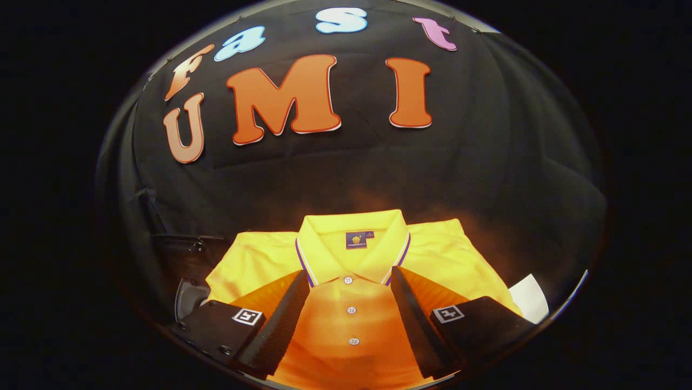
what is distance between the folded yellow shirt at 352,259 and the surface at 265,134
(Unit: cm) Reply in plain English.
The actual distance between the folded yellow shirt at 352,259 and the surface at 265,134 is close to 50.7 cm.
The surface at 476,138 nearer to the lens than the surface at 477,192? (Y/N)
Y
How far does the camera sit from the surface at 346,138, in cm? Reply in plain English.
The distance between the lens and the surface at 346,138 is 53.0 cm.
